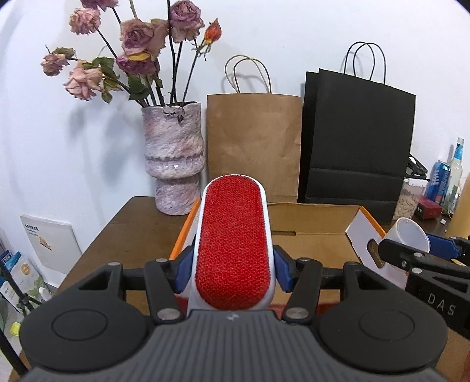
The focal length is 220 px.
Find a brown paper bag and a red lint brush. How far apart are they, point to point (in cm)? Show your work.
Brown paper bag: pixel (253, 132), depth ≈ 44.3 cm
Red lint brush: pixel (232, 276), depth ≈ 12.0 cm
Gap in the image plane ≈ 18.4 cm
Depth gap = 44.3 - 12.0 = 32.3 cm
Total distance = √(gap in the image plane² + depth gap²) = √(18.4² + 32.3²) = 37.2 cm
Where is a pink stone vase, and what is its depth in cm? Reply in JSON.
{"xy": [175, 161], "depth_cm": 41.7}
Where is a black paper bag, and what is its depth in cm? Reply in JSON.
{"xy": [358, 122], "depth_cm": 37.3}
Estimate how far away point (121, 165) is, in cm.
55.8
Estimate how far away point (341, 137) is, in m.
0.39
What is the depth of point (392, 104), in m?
0.34
